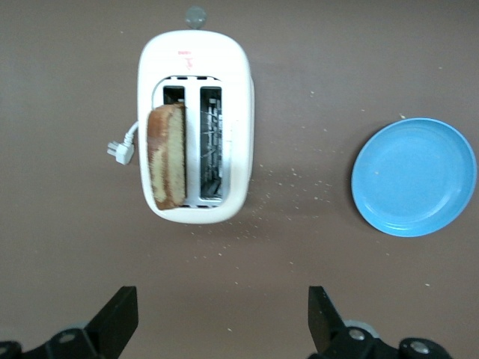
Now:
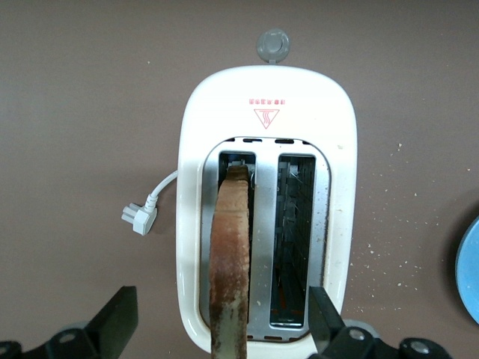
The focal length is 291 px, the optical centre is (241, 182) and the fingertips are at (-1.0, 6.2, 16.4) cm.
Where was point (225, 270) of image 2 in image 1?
[153, 135]
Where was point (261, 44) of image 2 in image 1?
[187, 16]
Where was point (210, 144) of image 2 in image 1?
[156, 81]
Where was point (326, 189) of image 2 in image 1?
[229, 108]
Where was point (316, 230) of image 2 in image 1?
[225, 135]
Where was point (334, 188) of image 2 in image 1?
[233, 106]
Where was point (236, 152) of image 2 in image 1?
[173, 86]
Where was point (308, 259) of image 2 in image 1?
[222, 155]
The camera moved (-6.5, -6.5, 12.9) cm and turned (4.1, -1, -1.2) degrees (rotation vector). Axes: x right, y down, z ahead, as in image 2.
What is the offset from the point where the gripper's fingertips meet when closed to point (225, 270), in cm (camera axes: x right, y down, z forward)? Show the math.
Same point in image 1: (153, 135)
Lens distortion: small
Corrected for the turn = (153, 135) rotated by (-4.1, 1, 1.2) degrees = (160, 155)
Disparity in y = 155 − 270 = -115 px
Pixels from centre = 155 − 182 = -27 px
Depth = (focal length × move down − pixels from centre × move ahead) / disparity = (291 × (-6.5) − (-27) × 12.9) / (-115) = (-1891.5 − (-348.3)) / (-115) = -1543.2 / (-115) = 13.4 cm
Right of the camera = (x − centre x) × depth / focal length = (225 − 241) × 13.4 / 291 = -0.7 cm
Down from the camera = (y − centre y) × depth / focal length = (270 − 182) × 13.4 / 291 = 4.1 cm
Offset = (right, down, depth) − fingertips = (-0.7, 4.1, 13.4) − (-1.0, 6.2, 16.4) = (0.3, -2.1, -3.0) cm
Between the fingers? no
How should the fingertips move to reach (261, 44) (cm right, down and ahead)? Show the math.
Same point in image 1: (187, 16)
Lens distortion: small
Corrected for the turn = (187, 16) rotated by (-4.1, 1, 1.2) degrees = (197, 42)
Disparity in x = 197 − 261 = -64 px
Pixels from centre = 197 − 241 = -44 px
Depth = (focal length × move right − pixels from centre × move ahead) / disparity = (291 × (-6.5) − (-44) × 12.9) / (-64) = (-1891.5 − (-567.6)) / (-64) = -1323.9 / (-64) = 20.7 cm
Right of the camera = (x − centre x) × depth / focal length = (261 − 241) × 20.7 / 291 = 1.4 cm
Down from the camera = (y − centre y) × depth / focal length = (44 − 182) × 20.7 / 291 = -9.8 cm
Offset = (right, down, depth) − fingertips = (1.4, -9.8, 20.7) − (-1.0, 6.2, 16.4) = (2.4, -16.0, 4.3) cm
Between the fingers? no
